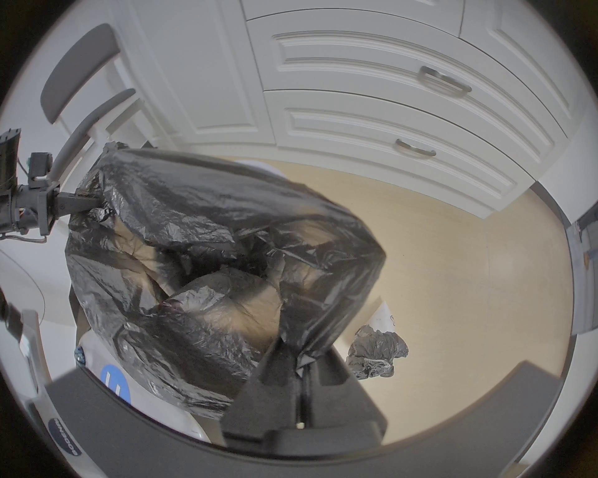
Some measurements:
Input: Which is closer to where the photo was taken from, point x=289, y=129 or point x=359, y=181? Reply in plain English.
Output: The nearer one is point x=289, y=129.
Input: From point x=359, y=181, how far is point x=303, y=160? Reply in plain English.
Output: It's about 19.9 centimetres.
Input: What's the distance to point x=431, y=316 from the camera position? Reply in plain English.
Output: Looks like 31.6 centimetres.
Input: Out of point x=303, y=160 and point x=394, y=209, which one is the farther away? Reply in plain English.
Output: Looks like point x=303, y=160.
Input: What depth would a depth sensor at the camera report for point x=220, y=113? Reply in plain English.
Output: About 40.3 centimetres from the camera.
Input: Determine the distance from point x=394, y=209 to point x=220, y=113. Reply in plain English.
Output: 62.2 centimetres
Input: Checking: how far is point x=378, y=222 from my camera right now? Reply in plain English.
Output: Estimated at 43.1 centimetres.
